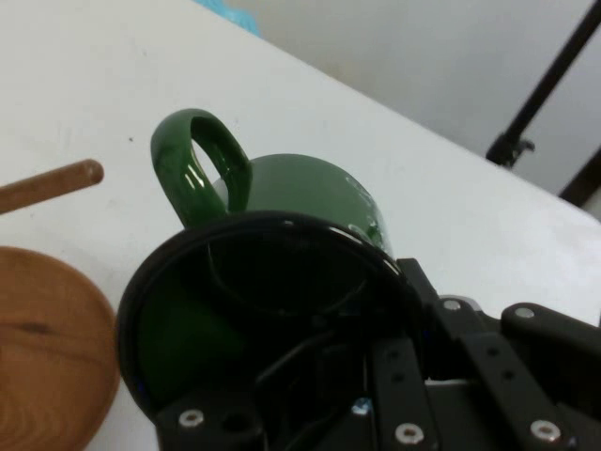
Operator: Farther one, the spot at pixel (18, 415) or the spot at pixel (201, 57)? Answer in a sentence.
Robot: Seen from the camera, of the spot at pixel (18, 415) and the spot at pixel (201, 57) the further one is the spot at pixel (201, 57).
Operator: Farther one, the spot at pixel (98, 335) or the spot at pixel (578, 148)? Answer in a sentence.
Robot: Seen from the camera, of the spot at pixel (98, 335) and the spot at pixel (578, 148) the further one is the spot at pixel (578, 148).
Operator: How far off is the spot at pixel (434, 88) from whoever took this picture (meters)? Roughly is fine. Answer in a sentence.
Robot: The estimated depth of the spot at pixel (434, 88) from the camera is 1.06 metres.
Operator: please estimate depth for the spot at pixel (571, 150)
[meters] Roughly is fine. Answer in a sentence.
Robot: From where the picture was taken, the spot at pixel (571, 150) is about 1.10 metres away.
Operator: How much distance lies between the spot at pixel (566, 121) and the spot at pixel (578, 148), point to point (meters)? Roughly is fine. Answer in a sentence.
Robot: Between the spot at pixel (566, 121) and the spot at pixel (578, 148), the distance is 0.07 metres.
